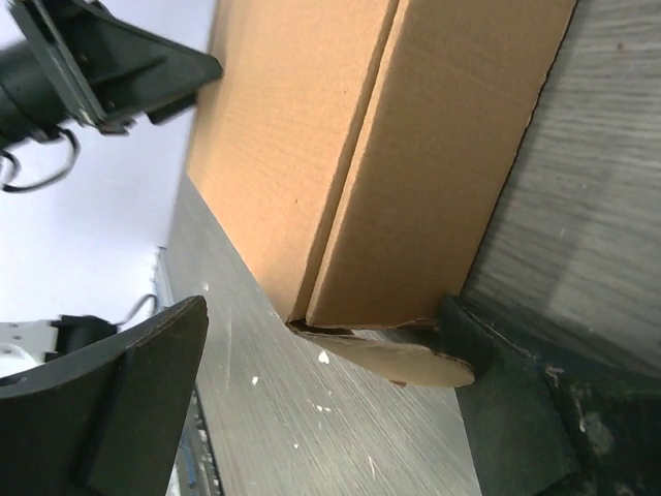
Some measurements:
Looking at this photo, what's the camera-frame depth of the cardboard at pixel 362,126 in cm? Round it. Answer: 12 cm
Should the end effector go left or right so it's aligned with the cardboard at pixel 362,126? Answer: right
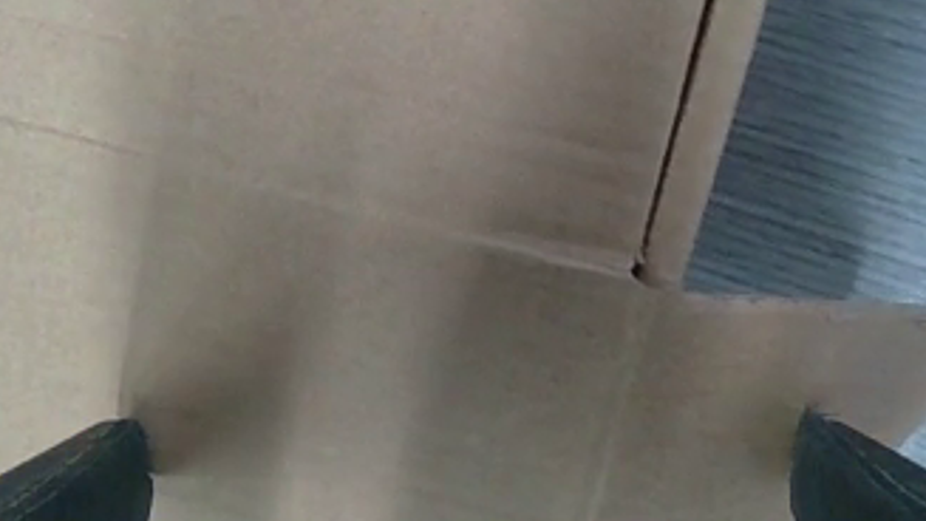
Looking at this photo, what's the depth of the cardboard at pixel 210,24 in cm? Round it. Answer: 13 cm
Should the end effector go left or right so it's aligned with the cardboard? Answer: left
